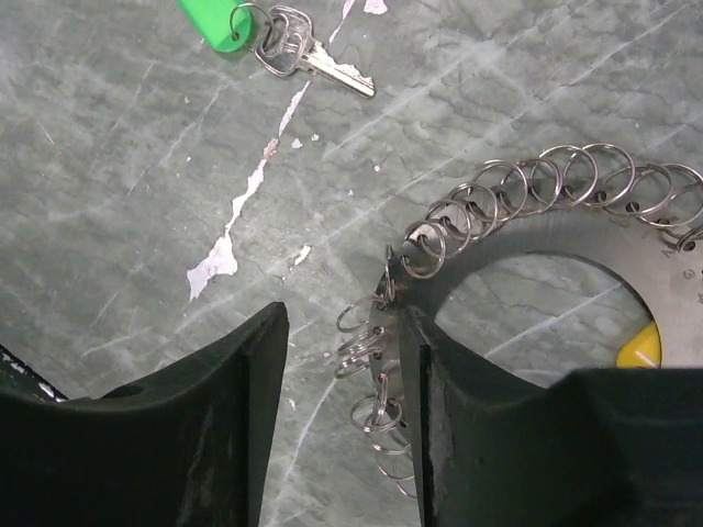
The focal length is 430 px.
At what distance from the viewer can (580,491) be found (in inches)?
1.47

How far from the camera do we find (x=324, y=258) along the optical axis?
18.8 centimetres

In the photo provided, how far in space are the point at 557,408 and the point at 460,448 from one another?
0.03m

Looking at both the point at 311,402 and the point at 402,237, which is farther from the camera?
the point at 311,402

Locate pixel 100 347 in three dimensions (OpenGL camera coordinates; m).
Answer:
(-0.139, -0.047, -0.229)

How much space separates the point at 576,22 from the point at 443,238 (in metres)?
0.09

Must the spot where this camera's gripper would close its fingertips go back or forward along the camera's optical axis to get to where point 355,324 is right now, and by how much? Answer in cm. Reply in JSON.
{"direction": "forward", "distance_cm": 4.2}

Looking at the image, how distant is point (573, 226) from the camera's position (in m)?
0.16

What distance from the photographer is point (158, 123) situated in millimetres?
193

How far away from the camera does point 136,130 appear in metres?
0.20

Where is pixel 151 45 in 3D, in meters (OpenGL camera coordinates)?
(-0.091, 0.093, -0.186)

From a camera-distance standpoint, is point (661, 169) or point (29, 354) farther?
point (29, 354)

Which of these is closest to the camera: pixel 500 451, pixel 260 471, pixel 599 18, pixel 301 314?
pixel 500 451

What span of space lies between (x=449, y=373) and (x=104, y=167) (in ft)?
0.65

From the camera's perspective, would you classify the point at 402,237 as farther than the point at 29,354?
No

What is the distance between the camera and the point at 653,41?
0.14 meters

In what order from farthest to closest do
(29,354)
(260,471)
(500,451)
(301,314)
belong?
(29,354), (301,314), (260,471), (500,451)

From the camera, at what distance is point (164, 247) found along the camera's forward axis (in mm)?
206

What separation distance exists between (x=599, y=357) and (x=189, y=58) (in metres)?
0.21

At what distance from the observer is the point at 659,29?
0.467 ft

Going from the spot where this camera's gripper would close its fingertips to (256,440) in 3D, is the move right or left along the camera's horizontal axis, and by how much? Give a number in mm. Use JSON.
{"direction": "left", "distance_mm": 23}

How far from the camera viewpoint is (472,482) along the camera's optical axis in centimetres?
6.3

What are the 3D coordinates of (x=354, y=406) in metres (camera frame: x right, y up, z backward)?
(-0.002, -0.065, -0.193)

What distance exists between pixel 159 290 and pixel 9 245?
0.09 m

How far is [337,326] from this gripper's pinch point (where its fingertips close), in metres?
0.04

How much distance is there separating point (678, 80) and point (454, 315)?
11.4 centimetres

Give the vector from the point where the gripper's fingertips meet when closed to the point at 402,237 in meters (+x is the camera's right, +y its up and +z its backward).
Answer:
(0.021, 0.026, -0.029)
